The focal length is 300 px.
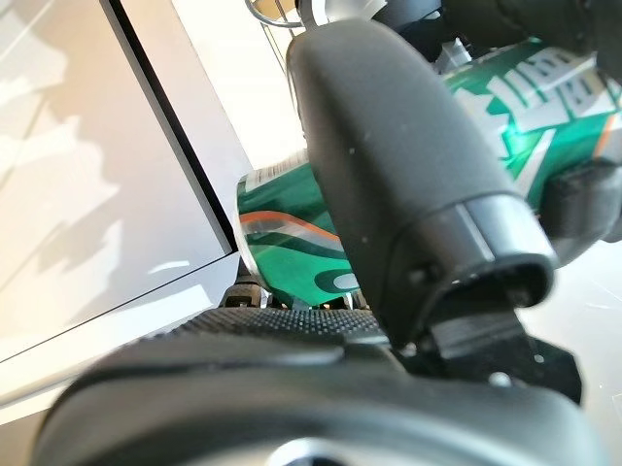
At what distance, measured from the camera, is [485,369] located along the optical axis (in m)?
0.052

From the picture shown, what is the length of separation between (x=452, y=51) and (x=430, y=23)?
0.064 feet

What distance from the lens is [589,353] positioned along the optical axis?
0.858ft

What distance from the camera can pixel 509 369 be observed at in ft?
0.169

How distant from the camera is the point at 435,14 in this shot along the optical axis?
15.3cm

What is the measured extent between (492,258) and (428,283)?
1.1 centimetres

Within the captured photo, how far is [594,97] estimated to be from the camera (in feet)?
0.252

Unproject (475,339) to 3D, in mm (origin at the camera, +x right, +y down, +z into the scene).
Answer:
(30, 20, 53)

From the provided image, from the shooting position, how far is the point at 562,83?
0.079m

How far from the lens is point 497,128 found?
83mm

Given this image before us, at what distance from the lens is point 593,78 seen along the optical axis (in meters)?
0.077

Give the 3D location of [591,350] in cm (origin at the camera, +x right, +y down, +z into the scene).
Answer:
(25.4, 11.1, 26.1)

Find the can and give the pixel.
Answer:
(293, 234)
